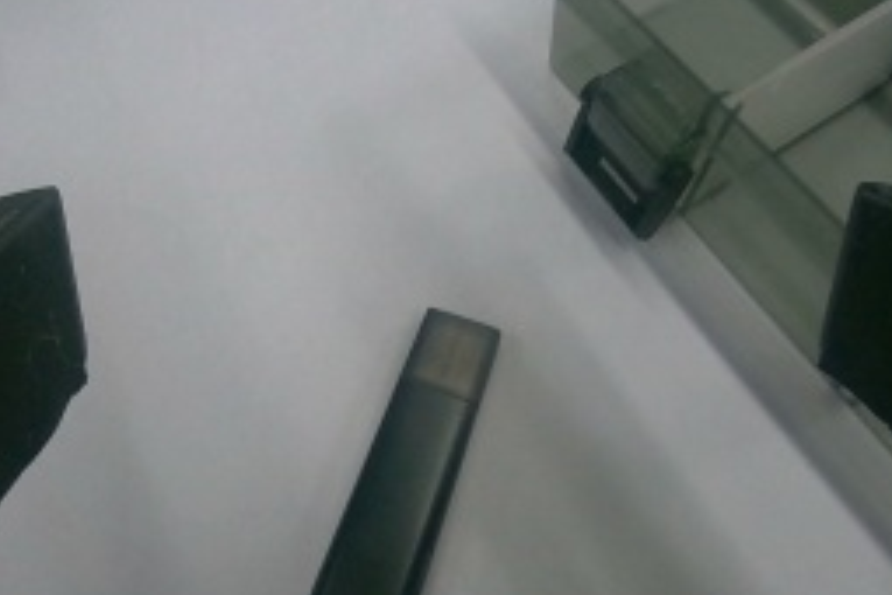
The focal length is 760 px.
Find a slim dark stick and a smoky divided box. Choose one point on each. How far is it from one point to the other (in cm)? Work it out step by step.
Slim dark stick: at (407, 495), depth ~ 13.8 cm
Smoky divided box: at (865, 71), depth ~ 15.7 cm
Offset in the image plane ~ 12.5 cm
Depth offset = 15.7 - 13.8 = 1.9 cm
Distance = sqrt(offset in the image plane**2 + depth offset**2) = sqrt(12.5**2 + 1.9**2) = 12.6 cm
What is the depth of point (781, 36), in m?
0.180
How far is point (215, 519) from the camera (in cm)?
14.7
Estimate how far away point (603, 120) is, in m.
0.149
